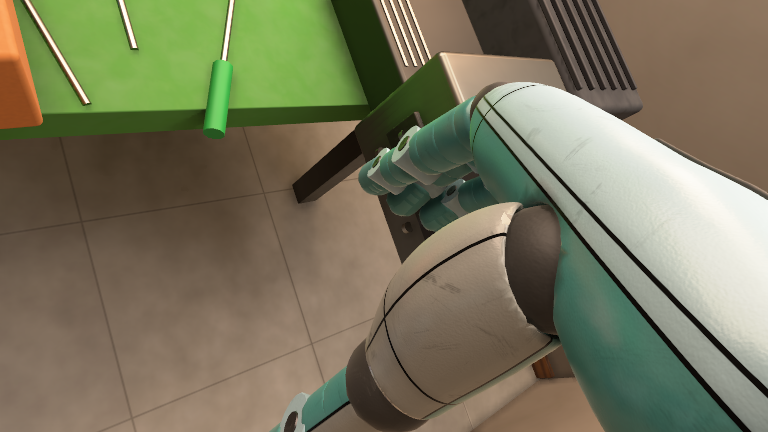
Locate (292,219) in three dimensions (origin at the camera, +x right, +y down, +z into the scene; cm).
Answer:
(-30.1, 1.2, 148.6)

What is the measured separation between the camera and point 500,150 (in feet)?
0.36

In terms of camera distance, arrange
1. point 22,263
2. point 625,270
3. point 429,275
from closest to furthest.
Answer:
point 625,270 < point 429,275 < point 22,263

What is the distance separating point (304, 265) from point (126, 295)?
50.6 centimetres

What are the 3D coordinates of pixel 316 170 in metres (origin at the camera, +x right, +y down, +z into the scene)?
(-0.208, -0.140, 1.390)

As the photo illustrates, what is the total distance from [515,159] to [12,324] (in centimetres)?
126.9

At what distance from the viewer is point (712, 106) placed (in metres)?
1.30

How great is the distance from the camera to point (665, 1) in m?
1.34

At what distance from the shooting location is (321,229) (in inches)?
60.50

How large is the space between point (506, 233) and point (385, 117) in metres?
0.60

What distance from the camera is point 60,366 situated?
102.9 centimetres

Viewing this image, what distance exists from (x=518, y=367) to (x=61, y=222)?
4.313ft

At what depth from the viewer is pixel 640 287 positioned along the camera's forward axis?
0.212ft

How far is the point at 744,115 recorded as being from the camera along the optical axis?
124.8cm

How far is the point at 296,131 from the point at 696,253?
161.2 centimetres

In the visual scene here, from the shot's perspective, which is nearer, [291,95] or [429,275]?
[429,275]

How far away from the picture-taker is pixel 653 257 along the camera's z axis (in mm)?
65

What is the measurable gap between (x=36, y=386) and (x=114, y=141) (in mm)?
634

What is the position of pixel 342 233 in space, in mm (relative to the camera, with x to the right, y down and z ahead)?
(-145, 61, 1580)

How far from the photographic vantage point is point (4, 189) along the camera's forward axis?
1073 mm

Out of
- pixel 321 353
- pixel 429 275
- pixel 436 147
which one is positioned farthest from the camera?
pixel 321 353

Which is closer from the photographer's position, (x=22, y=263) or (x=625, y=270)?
(x=625, y=270)

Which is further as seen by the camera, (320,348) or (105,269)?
(320,348)
